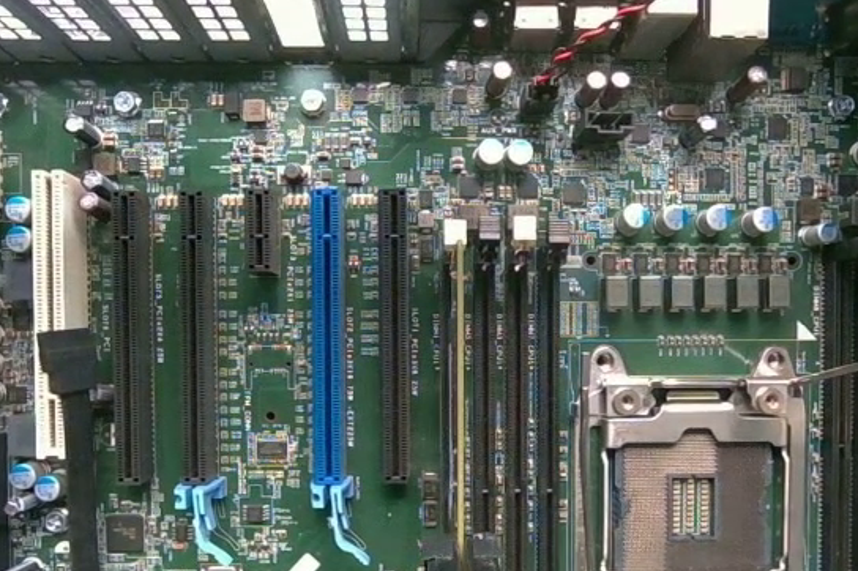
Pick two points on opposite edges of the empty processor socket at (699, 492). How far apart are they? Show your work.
Physical span: about 6.9 cm
Endpoints: (596, 492), (804, 494)
Apparent span = sqrt((804 - 596)^2 + (494 - 492)^2) = 208 px
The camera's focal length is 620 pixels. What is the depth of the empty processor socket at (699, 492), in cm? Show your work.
Distance from the camera = focal length * physical span / apparent span = 620 * 6.9 / 208 = 20.6 cm
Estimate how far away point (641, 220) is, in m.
0.193
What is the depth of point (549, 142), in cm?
20.0
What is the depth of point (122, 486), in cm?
19.9
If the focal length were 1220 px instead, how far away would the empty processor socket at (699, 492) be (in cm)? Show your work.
Distance from the camera = focal length * physical span / apparent span = 1220 * 6.9 / 208 = 40.5 cm
